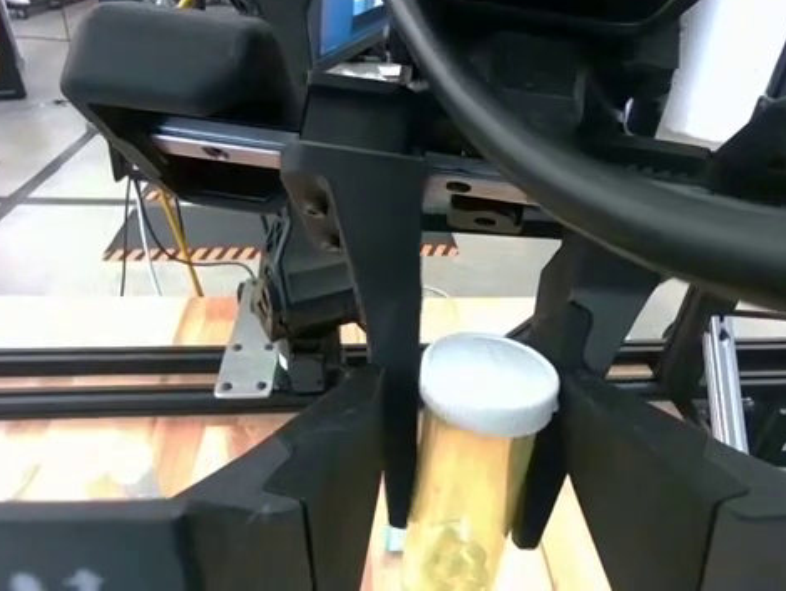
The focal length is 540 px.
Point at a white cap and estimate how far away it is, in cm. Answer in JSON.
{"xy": [489, 380], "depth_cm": 9.7}
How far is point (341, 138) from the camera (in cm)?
11.1
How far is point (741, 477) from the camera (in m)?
0.062
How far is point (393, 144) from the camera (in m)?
0.112
